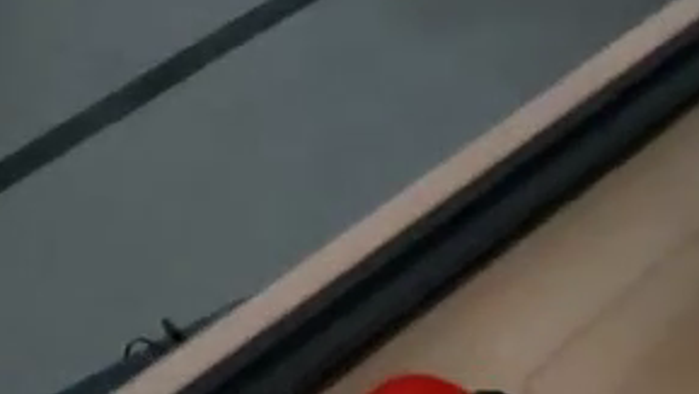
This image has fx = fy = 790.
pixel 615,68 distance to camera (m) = 0.291
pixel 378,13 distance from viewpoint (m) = 1.638
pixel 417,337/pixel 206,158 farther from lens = pixel 206,158
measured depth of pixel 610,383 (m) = 0.225
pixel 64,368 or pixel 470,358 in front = pixel 470,358
